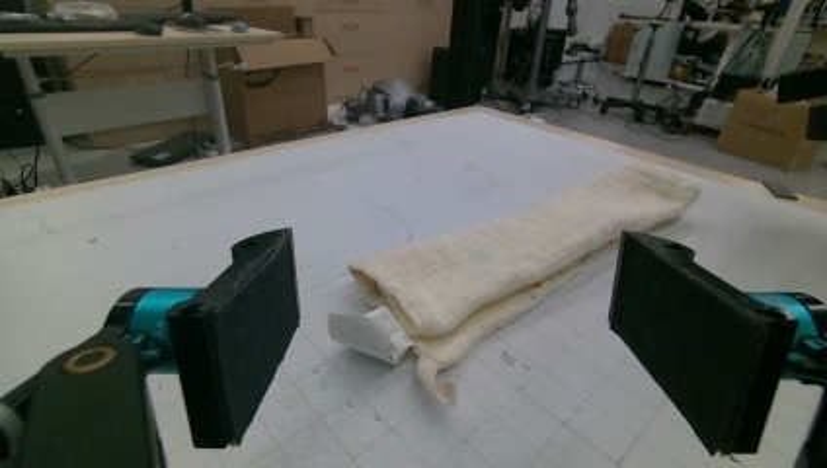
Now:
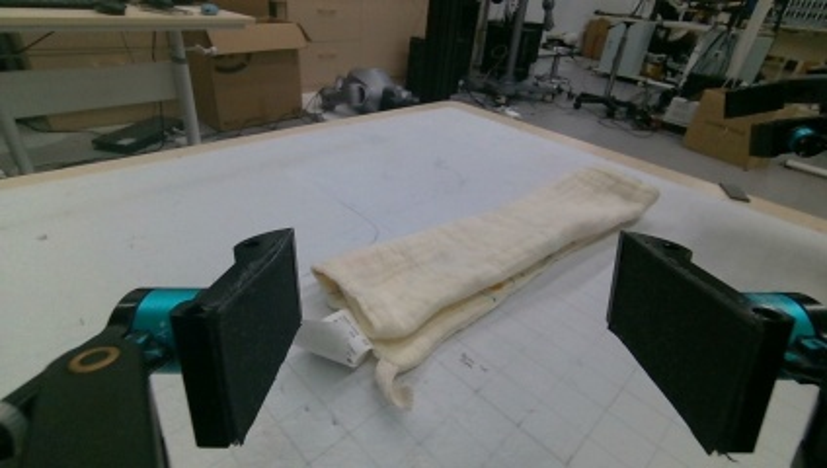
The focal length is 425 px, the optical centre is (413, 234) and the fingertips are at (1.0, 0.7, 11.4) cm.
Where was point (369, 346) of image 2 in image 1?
[410, 342]
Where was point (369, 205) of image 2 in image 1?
[402, 207]
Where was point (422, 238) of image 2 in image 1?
[457, 238]
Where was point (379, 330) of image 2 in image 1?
[419, 327]
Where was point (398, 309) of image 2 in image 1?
[437, 307]
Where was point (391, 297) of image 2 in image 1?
[429, 294]
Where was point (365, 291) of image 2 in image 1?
[404, 288]
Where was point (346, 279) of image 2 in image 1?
[384, 277]
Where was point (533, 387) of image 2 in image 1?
[578, 385]
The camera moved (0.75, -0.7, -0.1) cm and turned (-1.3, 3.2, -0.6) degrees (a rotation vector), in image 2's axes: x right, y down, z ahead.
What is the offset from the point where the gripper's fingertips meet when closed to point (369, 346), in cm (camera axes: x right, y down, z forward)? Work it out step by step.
In image 1: (410, 342)
Lens distortion: small
With the camera's turn undone = (410, 342) rotated by (1.3, -3.2, 0.6) degrees = (385, 332)
Parallax in x = 385 − 369 = 16 px
Pixels from centre = 385 − 413 = -28 px
Depth = (focal length × move right − pixels from centre × move ahead) / parallax = (425 × 0.75 − (-28) × (-0.1)) / 16 = (318.75 − 2.8) / 16 = 315.95 / 16 = 19.7 cm
Right of the camera = (x − centre x) × depth / focal length = (369 − 413) × 19.7 / 425 = -2.0 cm
Down from the camera = (y − centre y) × depth / focal length = (346 − 234) × 19.7 / 425 = 5.2 cm
Offset = (right, down, depth) − fingertips = (-2.0, 5.2, 19.7) − (1.0, 0.7, 11.4) = (-3.0, 4.5, 8.3) cm
Is that point where the fingertips would close? no
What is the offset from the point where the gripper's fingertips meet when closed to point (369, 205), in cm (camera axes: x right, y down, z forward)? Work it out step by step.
In image 1: (402, 207)
Lens distortion: small
With the camera's turn undone = (402, 207) rotated by (1.3, -3.2, 0.6) degrees = (378, 197)
Parallax in x = 378 − 369 = 9 px, too small to triangulate
Depth ≈ 35.6 cm
Right of the camera = (x − centre x) × depth / focal length = (369 − 413) × 35.6 / 425 = -3.7 cm
Down from the camera = (y − centre y) × depth / focal length = (205 − 234) × 35.6 / 425 = -2.4 cm
Offset = (right, down, depth) − fingertips = (-3.7, -2.4, 35.6) − (1.0, 0.7, 11.4) = (-4.7, -3.1, 24.2) cm
Is that point where the fingertips would close? no
